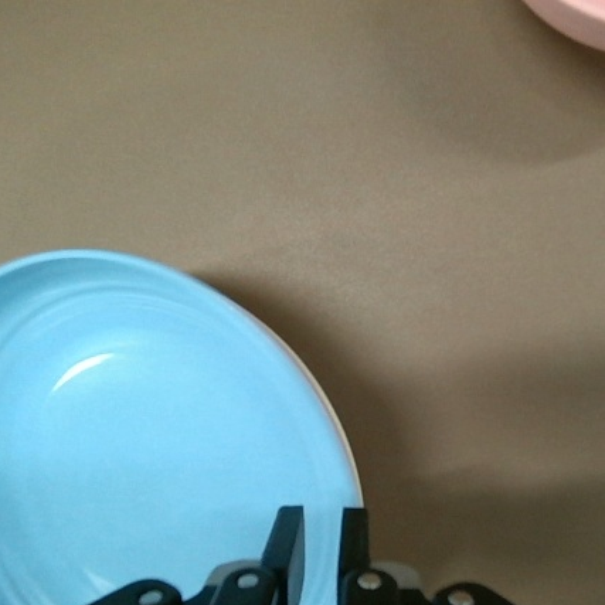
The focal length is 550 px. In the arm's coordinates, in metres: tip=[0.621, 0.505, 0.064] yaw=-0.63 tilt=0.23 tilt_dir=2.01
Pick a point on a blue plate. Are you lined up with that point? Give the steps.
Blue plate: pixel (112, 431)
Spot straight below the gripper: (365, 485)
Gap right in the image ≈ -0.101 m
Gap up in the image ≈ 0.024 m
Image right, in the arm's axes = (cos(yaw), sin(yaw)) = (cos(-0.63), sin(-0.63)) = (0.808, -0.589)
Image up, in the arm's axes = (-sin(yaw), cos(yaw)) = (0.589, 0.808)
Move = gap right · image right + gap up · image up = -0.101 · (0.808, -0.589) + 0.024 · (0.589, 0.808) = (-0.067, 0.079) m
Target = tip + move = (0.621, 0.505) + (-0.067, 0.079) = (0.554, 0.584) m
Distance to move = √((-0.067)² + 0.079²) = 0.104 m
Lined up (within 0.02 m)? 0.104 ≥ 0.02, so no
